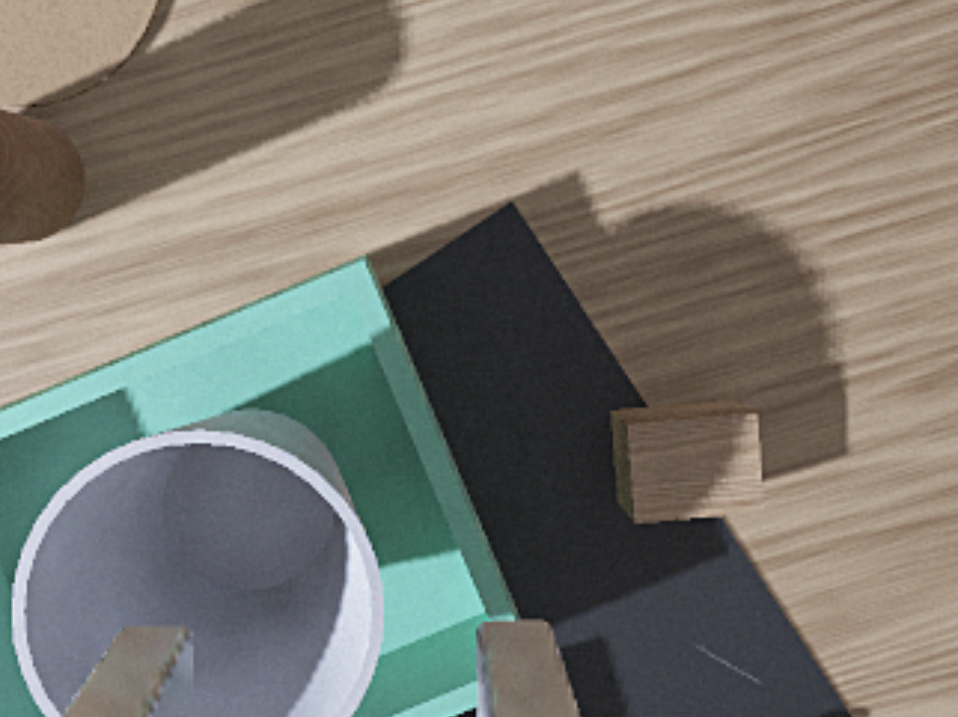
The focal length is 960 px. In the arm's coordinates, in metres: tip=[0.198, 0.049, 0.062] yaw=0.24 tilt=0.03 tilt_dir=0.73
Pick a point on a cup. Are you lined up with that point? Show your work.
Cup: at (215, 578)
Spot straight below the gripper: (352, 533)
Offset right in the image ≈ -0.047 m
Offset up in the image ≈ -0.037 m
Image right, in the arm's axes = (cos(yaw), sin(yaw)) = (cos(0.24), sin(0.24)) = (0.971, 0.238)
Image up, in the arm's axes = (-sin(yaw), cos(yaw)) = (-0.238, 0.971)
Move = offset right · image right + offset up · image up = -0.047 · (0.971, 0.238) + (-0.037) · (-0.238, 0.971) = (-0.037, -0.047) m
Goal = tip + move = (0.198, 0.049) + (-0.037, -0.047) = (0.161, 0.002) m
Distance to move = √((-0.037)² + (-0.047)²) = 0.060 m
Lined up (within 0.02 m)? 0.060 ≥ 0.02, so no
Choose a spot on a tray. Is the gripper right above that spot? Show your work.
Tray: at (278, 370)
Spot straight below the gripper: (352, 533)
Offset right in the image ≈ -0.026 m
Offset up in the image ≈ 0.029 m
Image right, in the arm's axes = (cos(yaw), sin(yaw)) = (cos(0.24), sin(0.24)) = (0.971, 0.238)
Image up, in the arm's axes = (-sin(yaw), cos(yaw)) = (-0.238, 0.971)
Move = offset right · image right + offset up · image up = -0.026 · (0.971, 0.238) + 0.029 · (-0.238, 0.971) = (-0.032, 0.022) m
Goal = tip + move = (0.198, 0.049) + (-0.032, 0.022) = (0.166, 0.071) m
Distance to move = √((-0.032)² + 0.022²) = 0.039 m
Lined up (within 0.02 m)? 0.039 ≥ 0.02, so no
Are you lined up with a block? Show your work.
Block: at (688, 462)
Spot straight below the gripper: (352, 533)
Offset right in the image ≈ 0.102 m
Offset up in the image ≈ 0.002 m
Image right, in the arm's axes = (cos(yaw), sin(yaw)) = (cos(0.24), sin(0.24)) = (0.971, 0.238)
Image up, in the arm's axes = (-sin(yaw), cos(yaw)) = (-0.238, 0.971)
Move = offset right · image right + offset up · image up = 0.102 · (0.971, 0.238) + 0.002 · (-0.238, 0.971) = (0.099, 0.026) m
Goal = tip + move = (0.198, 0.049) + (0.099, 0.026) = (0.297, 0.075) m
Distance to move = √(0.099² + 0.026²) = 0.102 m
Lined up (within 0.02 m)? 0.102 ≥ 0.02, so no
